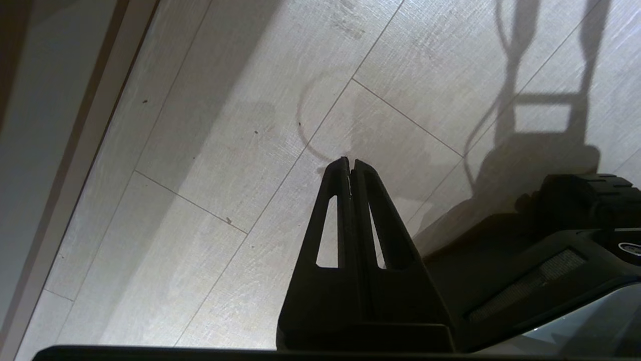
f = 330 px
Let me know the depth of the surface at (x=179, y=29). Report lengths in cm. ~40.7 cm
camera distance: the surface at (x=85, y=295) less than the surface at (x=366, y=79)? No
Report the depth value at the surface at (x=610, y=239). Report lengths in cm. ~30.1 cm
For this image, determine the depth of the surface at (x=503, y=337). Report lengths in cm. ~28.3 cm
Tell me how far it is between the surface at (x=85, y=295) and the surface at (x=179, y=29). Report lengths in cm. ~49.6 cm
